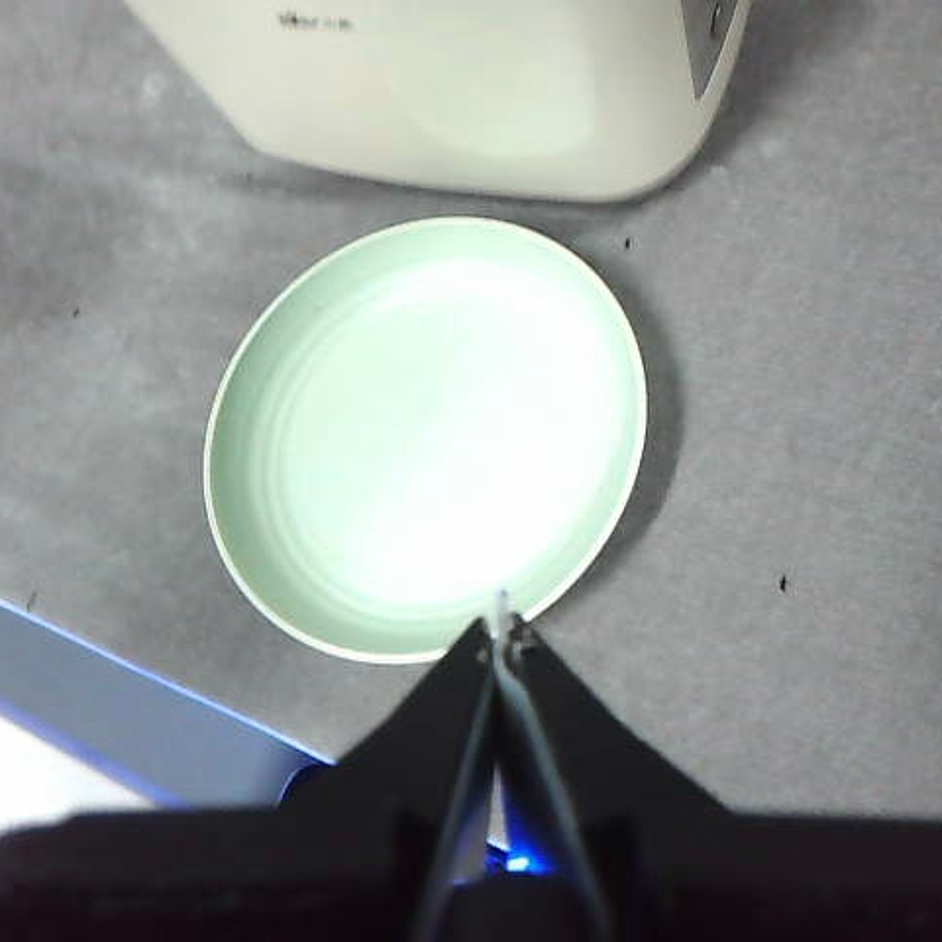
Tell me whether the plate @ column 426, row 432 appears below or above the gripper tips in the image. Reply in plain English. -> In the image, the plate @ column 426, row 432 is above the gripper tips.
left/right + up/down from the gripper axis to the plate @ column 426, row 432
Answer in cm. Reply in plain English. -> The sideways and vertical offset from the gripper's axis to the plate @ column 426, row 432 is 3.2 cm to the left and 5.4 cm down.
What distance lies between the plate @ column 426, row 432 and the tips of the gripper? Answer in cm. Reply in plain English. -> Measured from the fingertips, the plate is 26.1 cm away.
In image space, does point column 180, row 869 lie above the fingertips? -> No.
